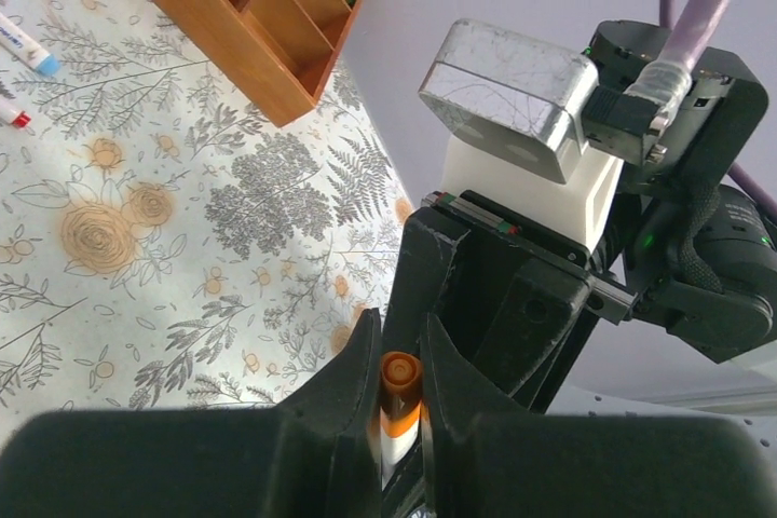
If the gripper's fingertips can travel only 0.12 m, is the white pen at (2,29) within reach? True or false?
false

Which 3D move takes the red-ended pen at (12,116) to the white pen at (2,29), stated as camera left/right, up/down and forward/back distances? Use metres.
left 0.010 m / up 0.048 m / forward 0.006 m

